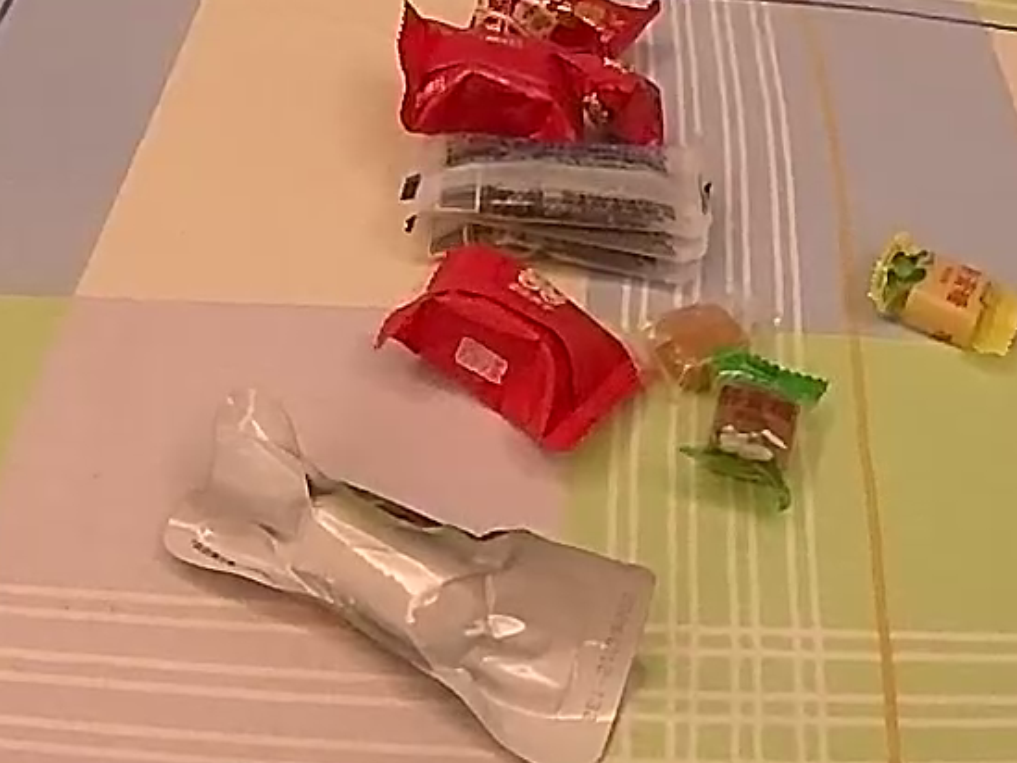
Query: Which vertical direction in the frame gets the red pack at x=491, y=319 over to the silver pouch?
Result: down
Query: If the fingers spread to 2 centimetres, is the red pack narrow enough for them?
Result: nope
